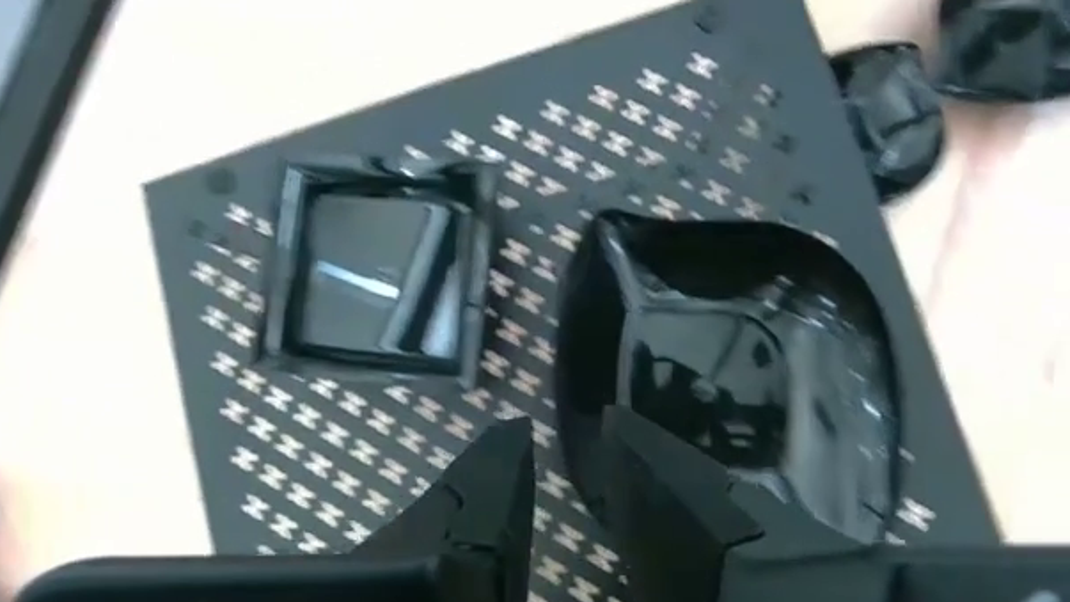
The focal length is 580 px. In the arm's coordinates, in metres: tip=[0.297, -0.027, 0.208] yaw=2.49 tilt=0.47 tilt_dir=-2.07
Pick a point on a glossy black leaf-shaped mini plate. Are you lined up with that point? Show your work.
Glossy black leaf-shaped mini plate: at (721, 334)
Going straight down, the gripper lands at: (557, 414)
Error right in the picture ≈ 0.044 m
Error up in the picture ≈ 0.023 m
Picture right, in the arm's axes = (cos(yaw), sin(yaw)) = (cos(2.49), sin(2.49)) = (-0.795, 0.606)
Picture up, in the arm's axes = (-sin(yaw), cos(yaw)) = (-0.606, -0.795)
Move = error right × picture right + error up × picture up = 0.044 × (-0.795, 0.606) + 0.023 × (-0.606, -0.795) = (-0.049, 0.008) m
Target = tip + move = (0.297, -0.027) + (-0.049, 0.008) = (0.248, -0.019) m
Length of the move = √((-0.049)² + 0.008²) = 0.050 m
Lined up (within 0.02 m)? 0.050 ≥ 0.02, so no
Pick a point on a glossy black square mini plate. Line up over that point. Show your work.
Glossy black square mini plate: at (385, 222)
Going straight down, the gripper lands at: (557, 414)
Error right in the picture ≈ -0.048 m
Error up in the picture ≈ 0.055 m
Picture right, in the arm's axes = (cos(yaw), sin(yaw)) = (cos(2.49), sin(2.49)) = (-0.795, 0.606)
Picture up, in the arm's axes = (-sin(yaw), cos(yaw)) = (-0.606, -0.795)
Move = error right × picture right + error up × picture up = -0.048 × (-0.795, 0.606) + 0.055 × (-0.606, -0.795) = (0.005, -0.073) m
Target = tip + move = (0.297, -0.027) + (0.005, -0.073) = (0.302, -0.100) m
Length of the move = √(0.005² + (-0.073)²) = 0.073 m
Lined up to begin with (within 0.02 m)? 0.073 ≥ 0.02, so no
